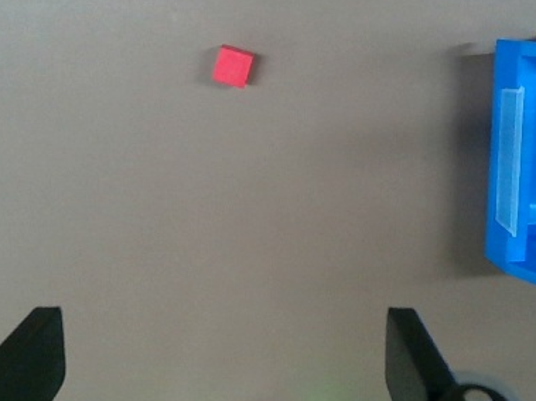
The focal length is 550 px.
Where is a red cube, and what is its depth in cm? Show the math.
Position in the image: (235, 61)
Edge pixels: (227, 85), (238, 48)
Size in the image = √((238 − 227)² + (85 − 48)²) = 39 px
True size ≈ 4.0 cm
Depth = focal length × true size ÷ size in the image = 550 × 4.0 ÷ 39 = 56.4 cm
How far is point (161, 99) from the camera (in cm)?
59.7
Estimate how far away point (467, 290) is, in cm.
64.5
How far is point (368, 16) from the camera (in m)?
0.575
